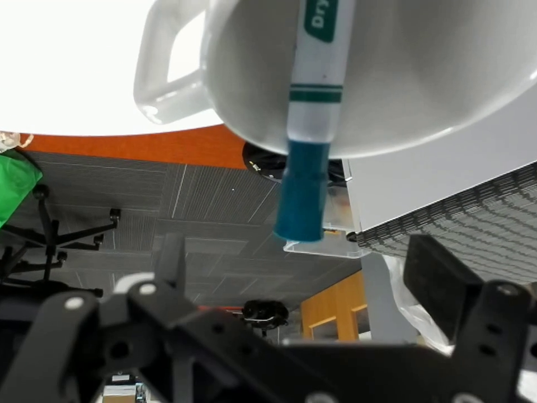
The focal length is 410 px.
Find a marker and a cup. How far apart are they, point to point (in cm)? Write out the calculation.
Marker: at (315, 120), depth ~ 12.7 cm
Cup: at (415, 83), depth ~ 13.2 cm
Gap across the image ~ 3.5 cm
Depth gap = 13.2 - 12.7 = 0.5 cm
Straight-line distance = sqrt(gap across the image**2 + depth gap**2) = sqrt(3.5**2 + 0.5**2) = 3.5 cm
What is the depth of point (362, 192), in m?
1.049
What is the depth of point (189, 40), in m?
0.156
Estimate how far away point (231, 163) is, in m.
1.792
